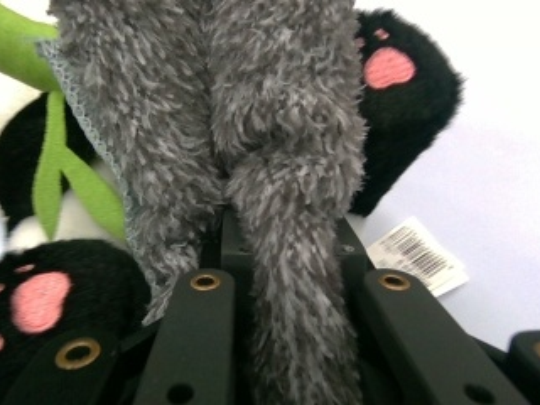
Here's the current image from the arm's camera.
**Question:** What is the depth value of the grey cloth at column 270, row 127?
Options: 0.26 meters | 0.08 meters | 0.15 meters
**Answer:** 0.08 meters

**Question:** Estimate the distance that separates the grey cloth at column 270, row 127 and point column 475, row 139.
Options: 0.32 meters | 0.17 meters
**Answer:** 0.17 meters

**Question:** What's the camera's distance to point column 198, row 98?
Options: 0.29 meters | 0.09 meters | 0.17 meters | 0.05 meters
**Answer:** 0.09 meters

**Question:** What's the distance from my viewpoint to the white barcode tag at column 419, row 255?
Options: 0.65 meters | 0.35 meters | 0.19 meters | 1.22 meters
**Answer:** 0.19 meters

